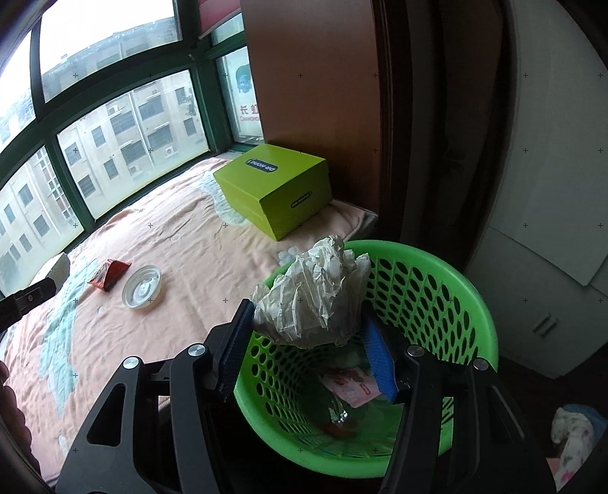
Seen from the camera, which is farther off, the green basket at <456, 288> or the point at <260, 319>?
the green basket at <456, 288>
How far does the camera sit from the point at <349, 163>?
384 millimeters
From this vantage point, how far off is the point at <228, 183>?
404 millimeters
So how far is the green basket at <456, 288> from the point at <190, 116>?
990 millimeters
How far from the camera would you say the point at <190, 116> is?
746 millimeters
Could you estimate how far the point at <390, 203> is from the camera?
401 millimeters
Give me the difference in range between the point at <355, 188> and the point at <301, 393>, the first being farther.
71 millimeters
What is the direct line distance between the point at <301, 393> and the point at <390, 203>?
368 millimeters
